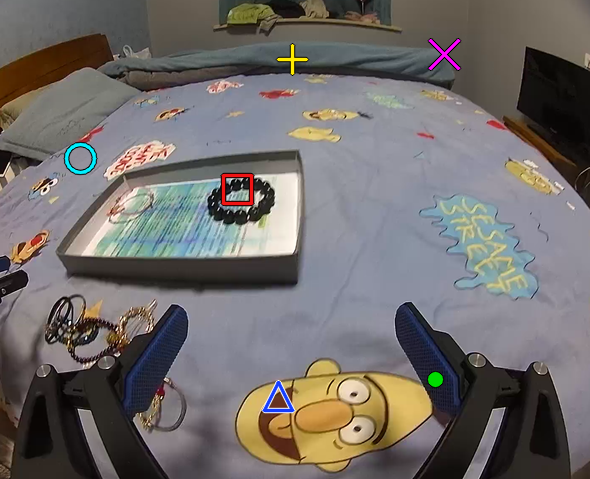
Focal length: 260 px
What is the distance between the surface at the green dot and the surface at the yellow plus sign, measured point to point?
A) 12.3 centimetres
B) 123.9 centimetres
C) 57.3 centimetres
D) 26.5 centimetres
B

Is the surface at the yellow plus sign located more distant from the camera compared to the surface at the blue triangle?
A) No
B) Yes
B

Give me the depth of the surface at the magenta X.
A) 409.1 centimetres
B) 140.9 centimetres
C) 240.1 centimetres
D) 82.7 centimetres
D

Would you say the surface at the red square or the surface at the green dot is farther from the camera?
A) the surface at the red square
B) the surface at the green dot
A

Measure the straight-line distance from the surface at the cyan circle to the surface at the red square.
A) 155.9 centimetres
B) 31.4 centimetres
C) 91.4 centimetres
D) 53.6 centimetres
D

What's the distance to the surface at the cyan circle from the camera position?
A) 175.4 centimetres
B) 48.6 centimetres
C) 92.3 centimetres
B

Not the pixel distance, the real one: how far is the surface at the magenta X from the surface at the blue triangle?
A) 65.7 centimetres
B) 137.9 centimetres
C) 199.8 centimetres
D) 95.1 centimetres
B

